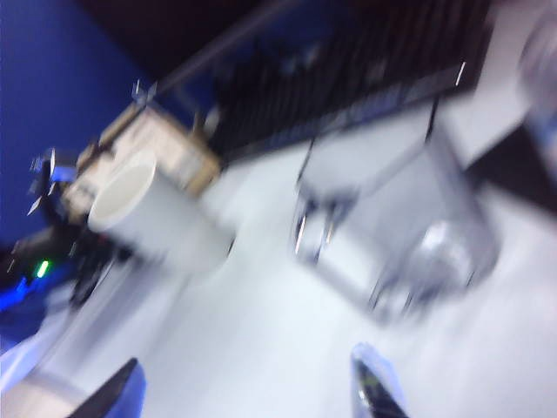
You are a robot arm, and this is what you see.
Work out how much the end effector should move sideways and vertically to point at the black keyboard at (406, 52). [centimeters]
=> right: 12.1 centimetres and up: 0.8 centimetres
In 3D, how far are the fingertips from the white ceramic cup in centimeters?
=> roughly 29.0 centimetres
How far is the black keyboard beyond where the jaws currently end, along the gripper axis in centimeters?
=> roughly 34.8 centimetres
